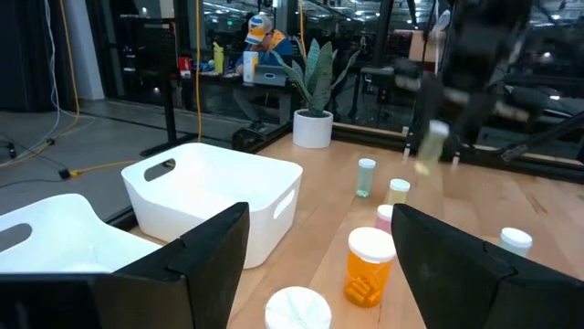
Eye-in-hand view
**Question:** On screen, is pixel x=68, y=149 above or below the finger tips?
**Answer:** In the 2D image, pixel x=68, y=149 is above the finger tips.

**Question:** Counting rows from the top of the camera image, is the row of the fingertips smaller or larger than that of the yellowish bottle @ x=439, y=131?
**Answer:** The row number is larger for the fingertips.

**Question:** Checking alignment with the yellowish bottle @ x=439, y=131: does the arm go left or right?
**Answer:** Looks like right.

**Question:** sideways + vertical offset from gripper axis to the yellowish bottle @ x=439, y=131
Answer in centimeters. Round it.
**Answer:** The gripper should go 16 centimetres right and 2 centimetres down.

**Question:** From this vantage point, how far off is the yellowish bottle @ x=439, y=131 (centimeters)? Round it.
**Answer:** It's about 35 centimetres away.

